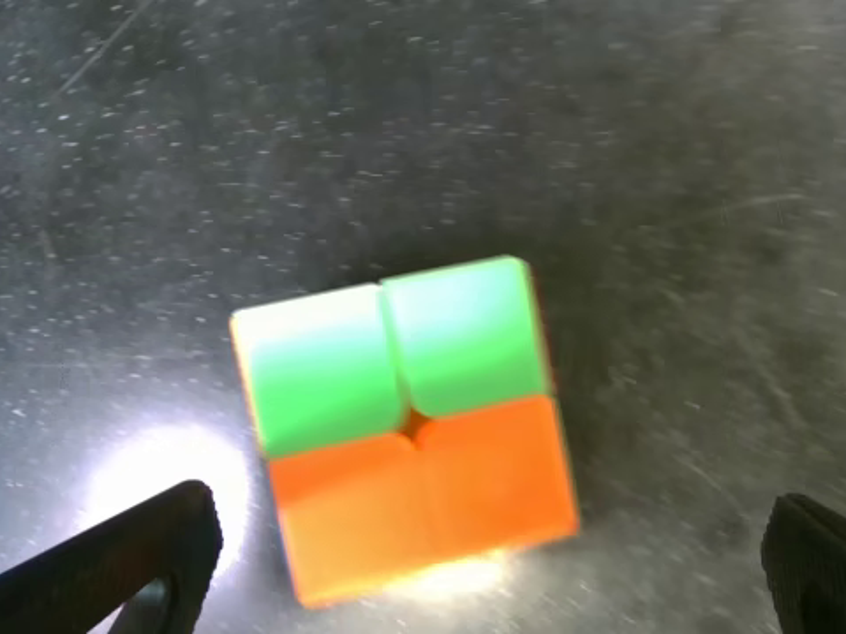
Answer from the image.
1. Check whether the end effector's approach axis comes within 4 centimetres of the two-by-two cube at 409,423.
yes
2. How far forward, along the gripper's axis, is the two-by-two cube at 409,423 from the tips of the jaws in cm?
roughly 0.5 centimetres
